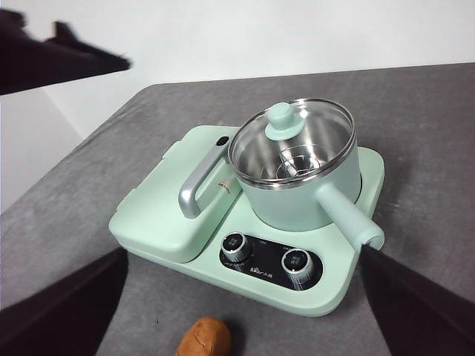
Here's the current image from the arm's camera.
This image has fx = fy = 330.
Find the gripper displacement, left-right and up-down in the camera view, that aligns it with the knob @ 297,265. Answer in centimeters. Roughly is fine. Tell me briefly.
Roughly 6 centimeters to the right and 15 centimeters down.

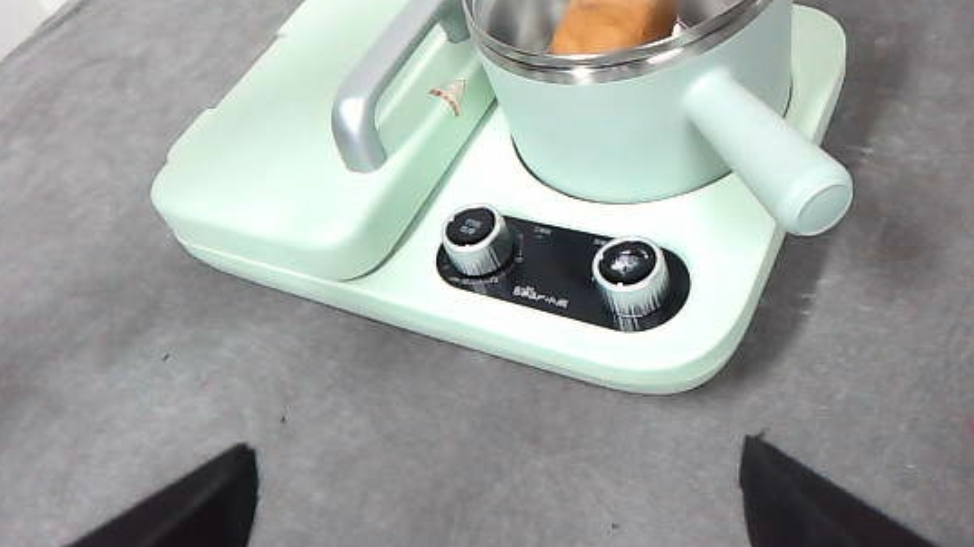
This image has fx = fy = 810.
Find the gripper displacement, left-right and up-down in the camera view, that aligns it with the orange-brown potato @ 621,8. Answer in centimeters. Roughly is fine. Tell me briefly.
Roughly 6 centimeters to the right and 5 centimeters up.

